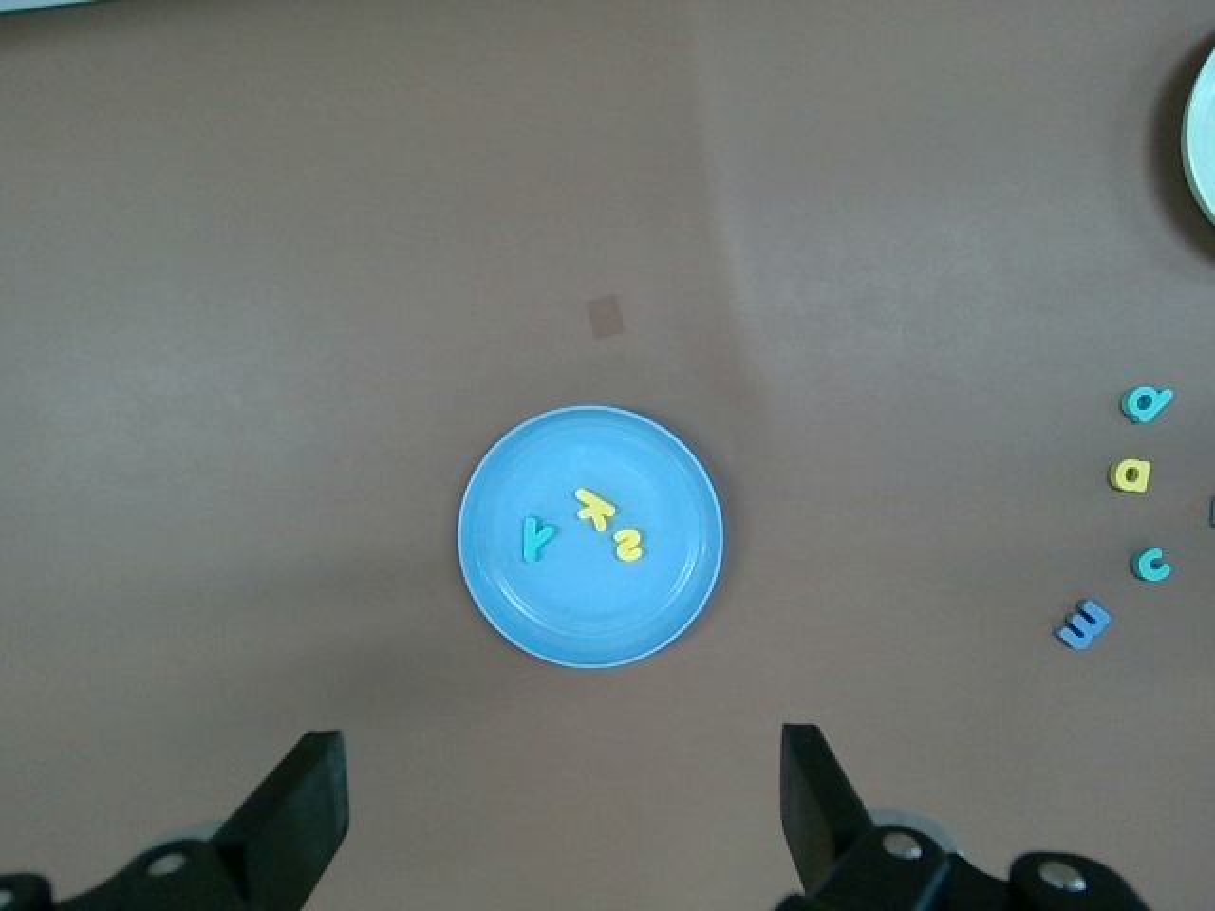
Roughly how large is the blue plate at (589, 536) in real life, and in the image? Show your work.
Real size ≈ 19.8 cm
Edges: (458, 537), (722, 537)
Size in the image = 722 − 458 = 264 px
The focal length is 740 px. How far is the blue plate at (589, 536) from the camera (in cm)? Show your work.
Distance from the camera = focal length × real size ÷ size in the image = 740 × 19.8 ÷ 264 = 55.5 cm
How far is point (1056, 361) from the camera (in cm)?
55.7
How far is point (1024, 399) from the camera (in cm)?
56.0
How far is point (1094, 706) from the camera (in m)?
0.57
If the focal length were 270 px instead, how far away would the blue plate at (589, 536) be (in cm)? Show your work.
Distance from the camera = focal length × real size ÷ size in the image = 270 × 19.8 ÷ 264 = 20.2 cm
